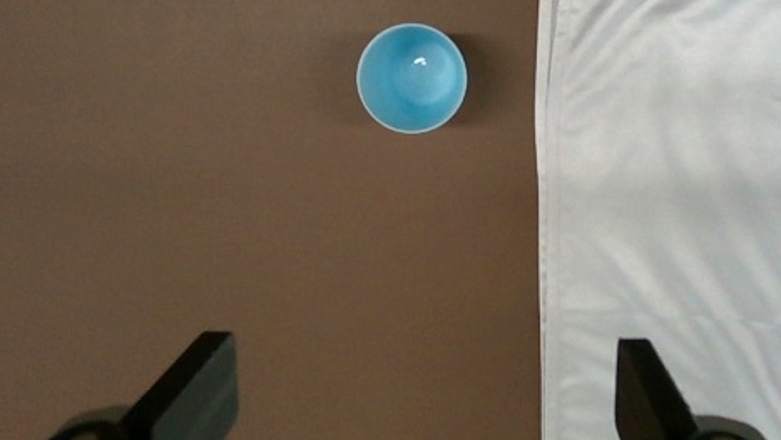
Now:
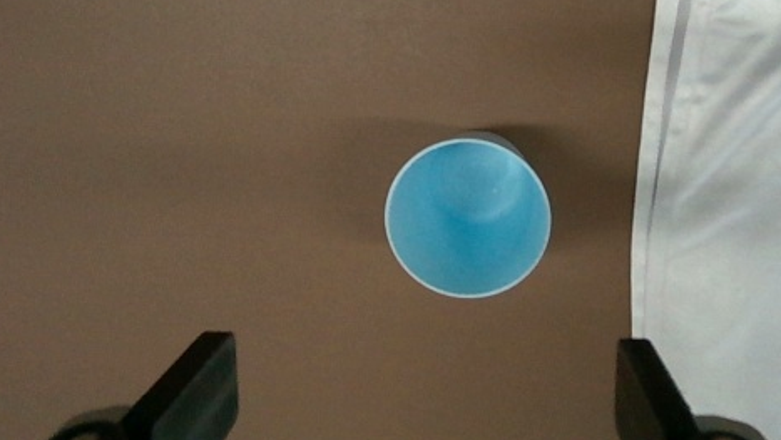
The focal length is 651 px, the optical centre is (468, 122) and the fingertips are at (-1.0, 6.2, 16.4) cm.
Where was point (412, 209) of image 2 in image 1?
[374, 81]
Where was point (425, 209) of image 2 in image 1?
[385, 87]
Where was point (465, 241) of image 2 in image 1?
[412, 110]
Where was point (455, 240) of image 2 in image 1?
[405, 109]
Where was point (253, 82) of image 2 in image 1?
[260, 9]
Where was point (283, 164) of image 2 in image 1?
[282, 66]
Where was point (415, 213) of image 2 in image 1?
[378, 84]
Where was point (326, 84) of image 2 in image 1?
[313, 8]
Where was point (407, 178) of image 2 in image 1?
[370, 53]
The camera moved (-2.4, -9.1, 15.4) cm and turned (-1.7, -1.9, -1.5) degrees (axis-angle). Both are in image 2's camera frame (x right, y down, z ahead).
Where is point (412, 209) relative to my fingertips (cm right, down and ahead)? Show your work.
In image 1: (374, 81)
Lens distortion: small
Corrected for the turn = (374, 81) rotated by (1.7, 1.9, 1.5) degrees = (397, 60)
Shift in y = 60 - 209 = -149 px
Pixels from centre = 60 - 122 = -62 px
Depth = (focal length * move down - pixels from centre * move ahead) / shift = (651 * (-9.1) - (-62) * 15.4) / (-149) = (-5924.1 - (-954.8)) / (-149) = -4969.3 / (-149) = 33.4 cm
Right of the camera = (x - centre x) * depth / focal length = (412 - 468) * 33.4 / 651 = -2.9 cm
Down from the camera = (y - centre y) * depth / focal length = (209 - 122) * 33.4 / 651 = 4.5 cm
From the fingertips = (right, down, depth) - fingertips = (-2.9, 4.5, 33.4) - (-1.0, 6.2, 16.4) = (-1.9, -1.7, 17.0) cm
Between the fingers? no
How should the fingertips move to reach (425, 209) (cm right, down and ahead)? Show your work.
In image 1: (385, 87)
Lens distortion: small
Corrected for the turn = (385, 87) rotated by (1.7, 1.9, 1.5) degrees = (408, 66)
Shift in y = 66 - 209 = -143 px
Pixels from centre = 66 - 122 = -56 px
Depth = (focal length * move down - pixels from centre * move ahead) / shift = (651 * (-9.1) - (-56) * 15.4) / (-143) = (-5924.1 - (-862.4)) / (-143) = -5061.7 / (-143) = 35.4 cm
Right of the camera = (x - centre x) * depth / focal length = (425 - 468) * 35.4 / 651 = -2.3 cm
Down from the camera = (y - centre y) * depth / focal length = (209 - 122) * 35.4 / 651 = 4.7 cm
From the fingertips = (right, down, depth) - fingertips = (-2.3, 4.7, 35.4) - (-1.0, 6.2, 16.4) = (-1.3, -1.5, 19.0) cm
Between the fingers? no
